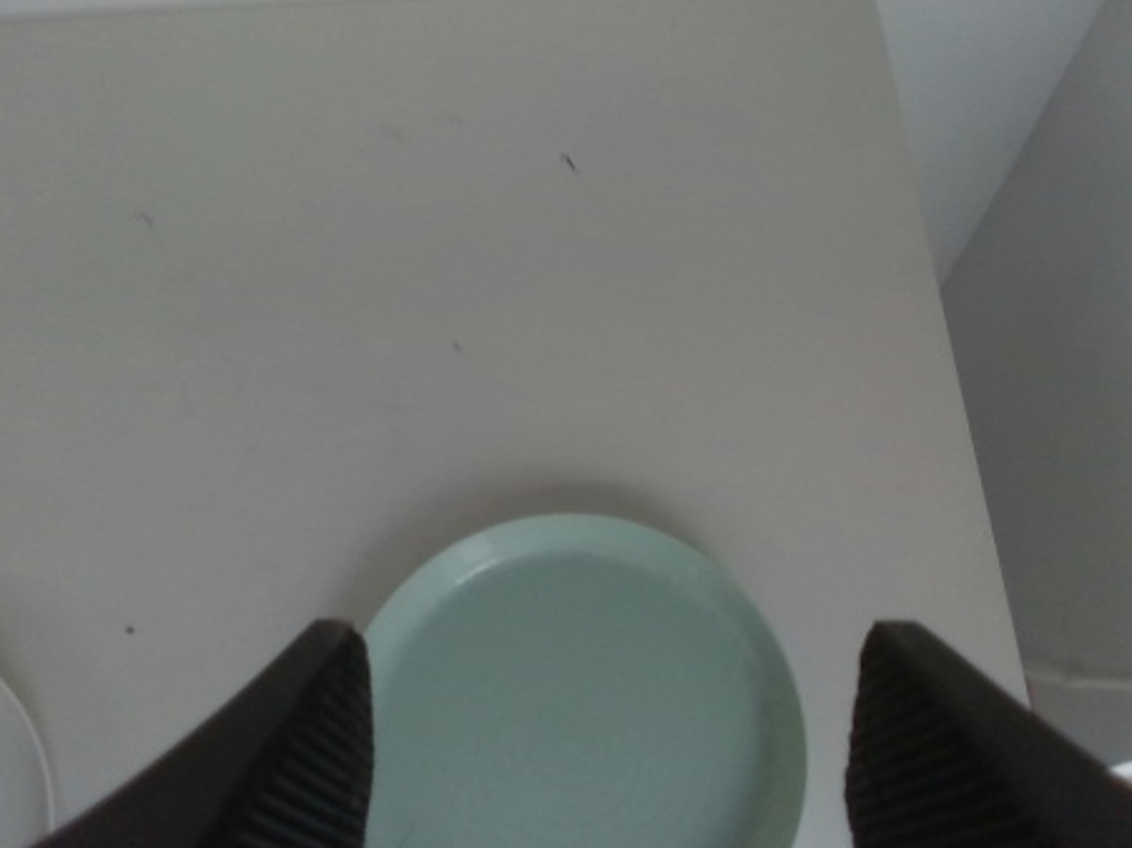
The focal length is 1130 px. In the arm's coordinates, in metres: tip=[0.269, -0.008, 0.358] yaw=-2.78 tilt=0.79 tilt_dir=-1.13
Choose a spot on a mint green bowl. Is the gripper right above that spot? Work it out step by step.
Mint green bowl: pixel (591, 726)
Going straight down, the gripper lands: below the image
Offset right in the image ≈ -0.018 m
Offset up in the image ≈ 0.052 m
Image right, in the arm's axes = (cos(yaw), sin(yaw)) = (cos(-2.78), sin(-2.78)) = (-0.935, -0.354)
Image up, in the arm's axes = (-sin(yaw), cos(yaw)) = (0.354, -0.935)
Move = offset right * image right + offset up * image up = -0.018 * (-0.935, -0.354) + 0.052 * (0.354, -0.935) = (0.035, -0.042) m
New position = tip + move = (0.269, -0.008) + (0.035, -0.042) = (0.304, -0.050) m
Distance to move = sqrt(0.035^2 + (-0.042)^2) = 0.055 m
Lined up (within 0.02 m)? 0.055 >= 0.02, so no
